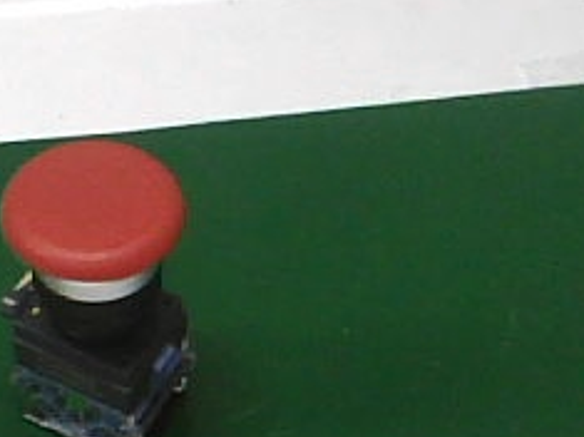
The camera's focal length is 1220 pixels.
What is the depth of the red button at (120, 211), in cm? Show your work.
True span ≈ 3.6 cm
Edges: (1, 211), (185, 211)
Span in the image = 185 - 1 = 184 px
Distance from the camera = focal length × true span / span in the image = 1220 × 3.6 / 184 = 23.9 cm
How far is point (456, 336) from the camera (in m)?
0.321
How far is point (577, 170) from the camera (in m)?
0.357
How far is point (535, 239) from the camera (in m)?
0.341
